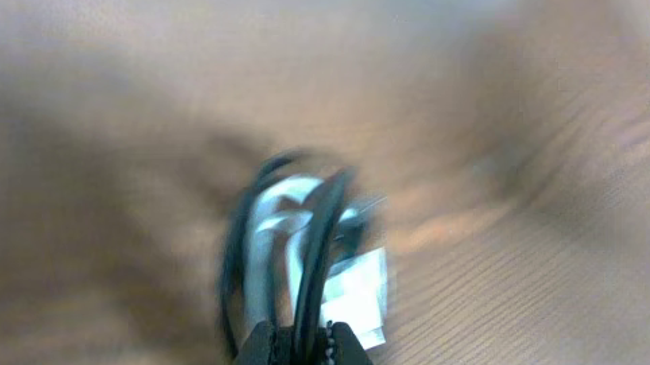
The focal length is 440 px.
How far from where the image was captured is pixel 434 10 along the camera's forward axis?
39.4cm

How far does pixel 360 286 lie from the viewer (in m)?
0.233

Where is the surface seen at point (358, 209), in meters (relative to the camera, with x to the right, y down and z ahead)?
(0.019, 0.016, 0.254)

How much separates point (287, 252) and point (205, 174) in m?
0.055

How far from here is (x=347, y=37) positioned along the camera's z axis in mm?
314

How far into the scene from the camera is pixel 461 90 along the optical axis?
1.192ft

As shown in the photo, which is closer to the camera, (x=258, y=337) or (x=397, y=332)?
(x=258, y=337)

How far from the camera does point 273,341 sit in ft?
0.281

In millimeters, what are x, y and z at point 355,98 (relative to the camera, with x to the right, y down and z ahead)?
(20, -55, 292)

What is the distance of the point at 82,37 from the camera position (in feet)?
0.679

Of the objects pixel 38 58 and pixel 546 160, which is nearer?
pixel 38 58

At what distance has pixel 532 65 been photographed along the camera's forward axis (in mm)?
452

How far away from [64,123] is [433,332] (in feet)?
0.707

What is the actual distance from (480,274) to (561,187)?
15.1 centimetres

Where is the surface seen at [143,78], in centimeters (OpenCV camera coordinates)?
(-9.1, -5.2, 21.5)

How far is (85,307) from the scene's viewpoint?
6.38 inches

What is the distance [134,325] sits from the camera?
0.169 m

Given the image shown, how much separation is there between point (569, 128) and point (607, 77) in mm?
169

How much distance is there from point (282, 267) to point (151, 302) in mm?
60

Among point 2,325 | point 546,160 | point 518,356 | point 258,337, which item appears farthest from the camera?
point 546,160

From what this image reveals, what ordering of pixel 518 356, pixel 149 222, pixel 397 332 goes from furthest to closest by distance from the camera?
pixel 518 356 → pixel 397 332 → pixel 149 222

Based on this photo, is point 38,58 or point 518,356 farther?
point 518,356
